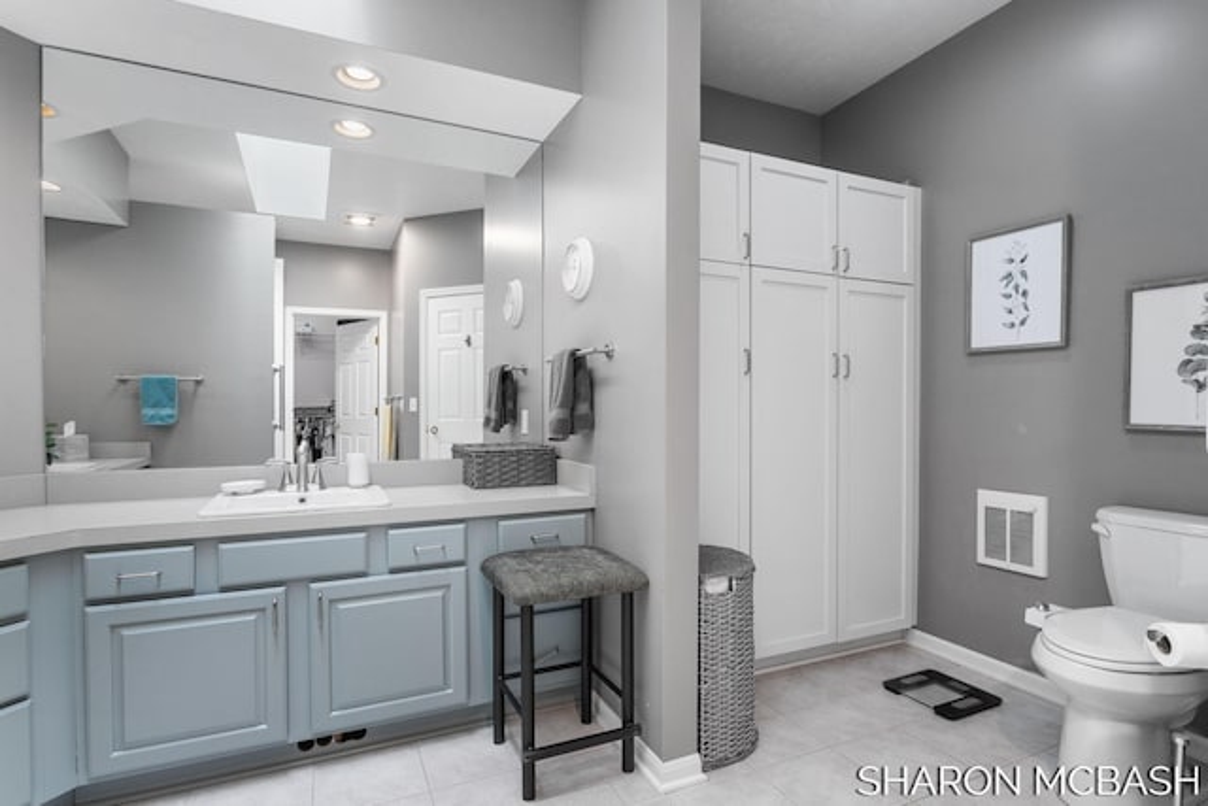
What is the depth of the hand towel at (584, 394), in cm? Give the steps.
Edge pixels: (583, 355), (583, 433)
Physical span ≈ 29.5 cm
Span in pixels = 433 - 355 = 78 px
Focal length ≈ 610 px
Depth = focal length × physical span / span in pixels = 610 × 29.5 / 78 = 230.7 cm
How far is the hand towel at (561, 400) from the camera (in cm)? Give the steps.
Edge pixels: (562, 350), (560, 440)
Physical span ≈ 34.1 cm
Span in pixels = √((562 - 560)² + (440 - 350)²) = 90 px
Depth = focal length × physical span / span in pixels = 610 × 34.1 / 90 = 231.1 cm
